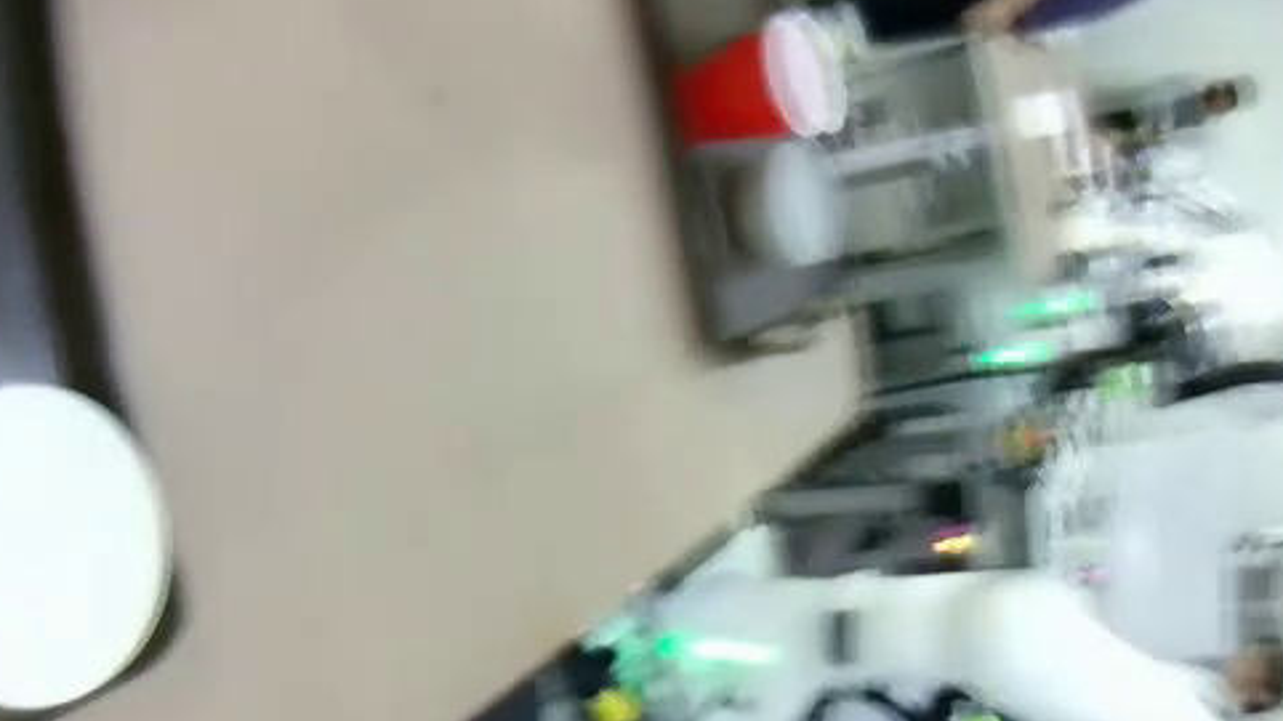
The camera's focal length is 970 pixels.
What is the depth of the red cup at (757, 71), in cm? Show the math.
Physical span ≈ 8.5 cm
Endpoints: (755, 32), (762, 136)
Span in the image = √((762 - 755)² + (136 - 32)²) = 104 px
Distance from the camera = focal length · physical span / span in the image = 970 · 8.5 / 104 = 79.3 cm
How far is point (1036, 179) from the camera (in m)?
2.25
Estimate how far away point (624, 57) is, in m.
0.72
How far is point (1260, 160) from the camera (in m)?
3.32
